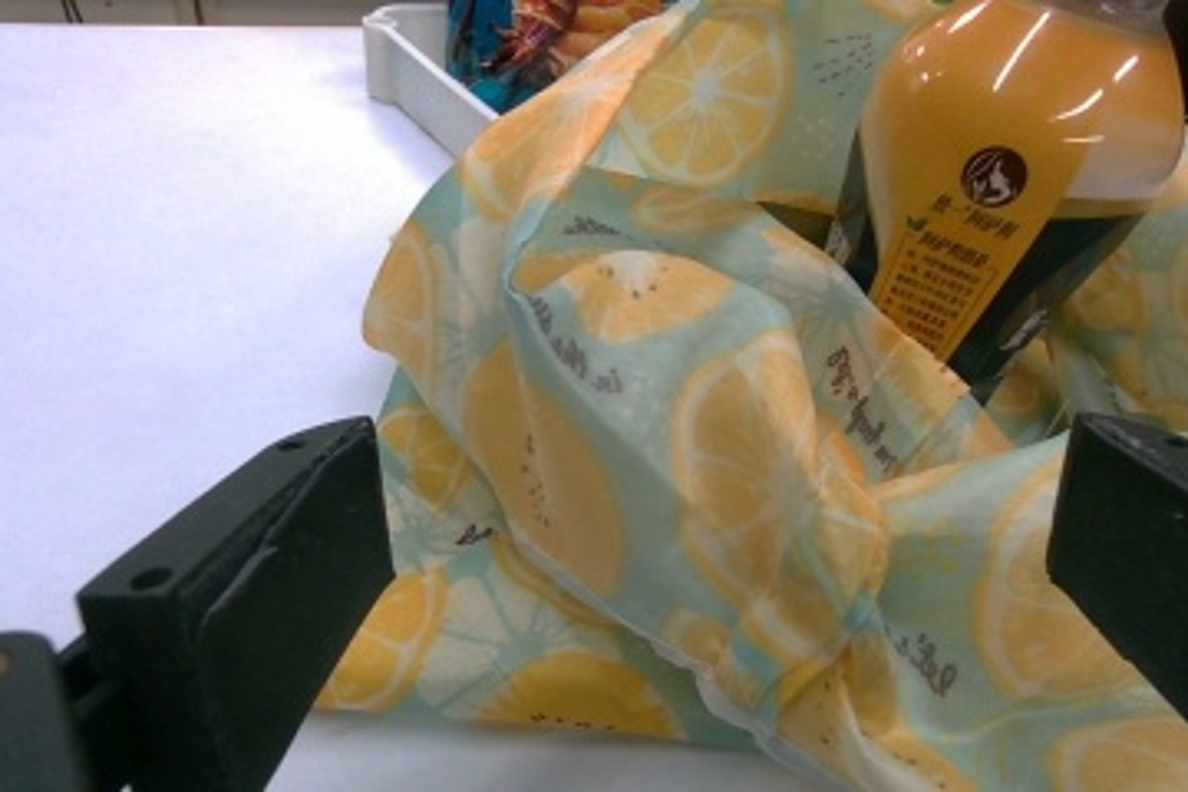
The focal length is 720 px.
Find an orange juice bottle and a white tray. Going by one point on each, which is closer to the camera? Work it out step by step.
Orange juice bottle: at (1024, 123), depth ≈ 12.2 cm
White tray: at (410, 84), depth ≈ 33.6 cm
Depths: 12.2 < 33.6
Closer: orange juice bottle
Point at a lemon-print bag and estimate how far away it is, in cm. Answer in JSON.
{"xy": [721, 506], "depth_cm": 10.0}
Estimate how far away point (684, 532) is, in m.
0.102
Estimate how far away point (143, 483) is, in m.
0.175
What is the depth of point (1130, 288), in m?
0.213
